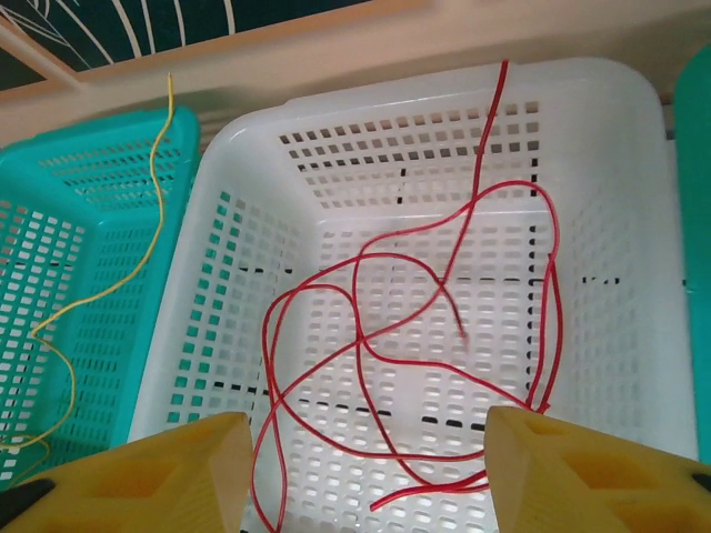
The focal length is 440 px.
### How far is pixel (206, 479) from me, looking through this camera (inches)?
about 2.7 inches

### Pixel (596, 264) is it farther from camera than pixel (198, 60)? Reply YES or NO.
NO

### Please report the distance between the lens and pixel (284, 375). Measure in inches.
about 13.0 inches

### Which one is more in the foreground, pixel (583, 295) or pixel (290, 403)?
pixel (583, 295)

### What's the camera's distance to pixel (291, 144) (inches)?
about 11.9 inches

